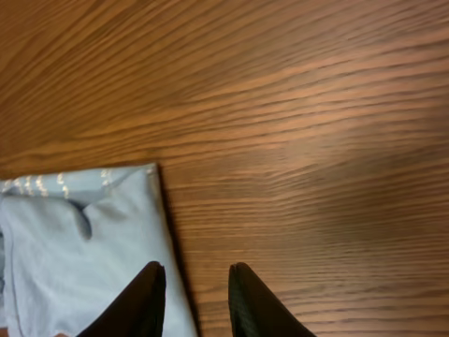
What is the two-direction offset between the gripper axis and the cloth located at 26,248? 19.3 centimeters to the left, 15.5 centimeters down
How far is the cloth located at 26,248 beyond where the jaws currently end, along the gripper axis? 20.0 centimeters
